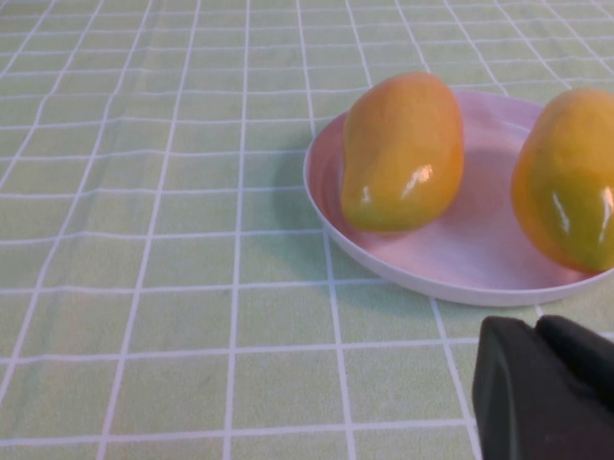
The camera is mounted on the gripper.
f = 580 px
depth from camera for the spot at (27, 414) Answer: Roughly 0.237 m.
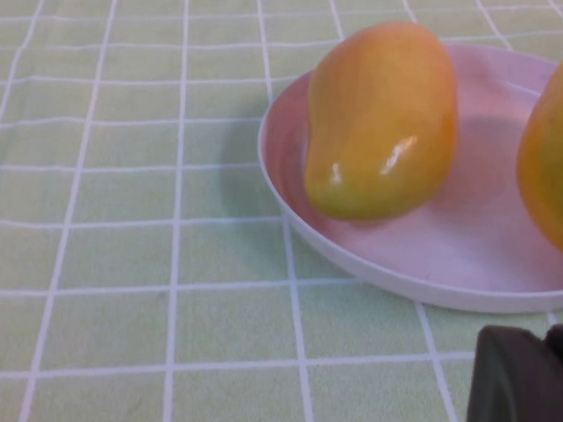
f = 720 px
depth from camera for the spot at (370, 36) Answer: Roughly 0.319 m.
